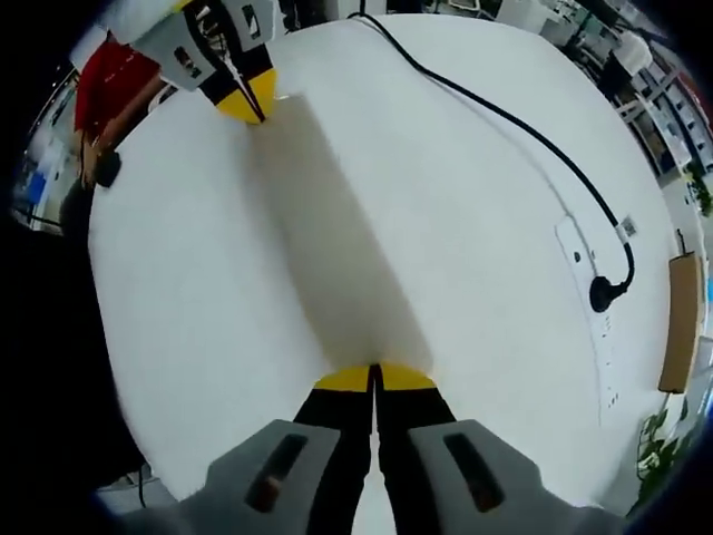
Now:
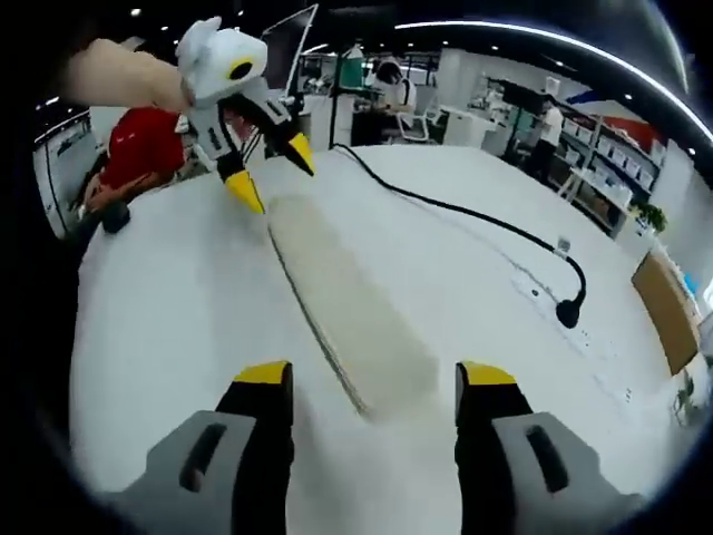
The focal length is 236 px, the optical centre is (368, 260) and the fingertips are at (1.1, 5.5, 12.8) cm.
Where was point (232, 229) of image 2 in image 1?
[227, 154]
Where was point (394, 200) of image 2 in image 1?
[430, 89]
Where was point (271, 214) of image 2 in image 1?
[268, 126]
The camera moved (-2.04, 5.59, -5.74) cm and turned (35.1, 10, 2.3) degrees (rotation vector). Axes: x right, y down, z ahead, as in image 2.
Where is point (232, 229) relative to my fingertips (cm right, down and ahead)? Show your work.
In image 1: (227, 154)
Lens distortion: too large to triangulate
Depth by eye ≈ 25.4 cm
Right of the camera ≈ -16.8 cm
Down from the camera ≈ -3.9 cm
From the fingertips = (right, down, depth) − fingertips = (-16.8, -3.9, 25.4) − (1.1, 5.5, 12.8) = (-17.9, -9.4, 12.6) cm
Between the fingers? no
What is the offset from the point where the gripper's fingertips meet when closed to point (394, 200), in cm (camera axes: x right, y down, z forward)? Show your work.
In image 1: (430, 89)
Lens distortion: too large to triangulate
Depth by eye ≈ 34.4 cm
Right of the camera ≈ 3.9 cm
Down from the camera ≈ -9.1 cm
From the fingertips = (right, down, depth) − fingertips = (3.9, -9.1, 34.4) − (1.1, 5.5, 12.8) = (2.8, -14.6, 21.6) cm
Between the fingers? no
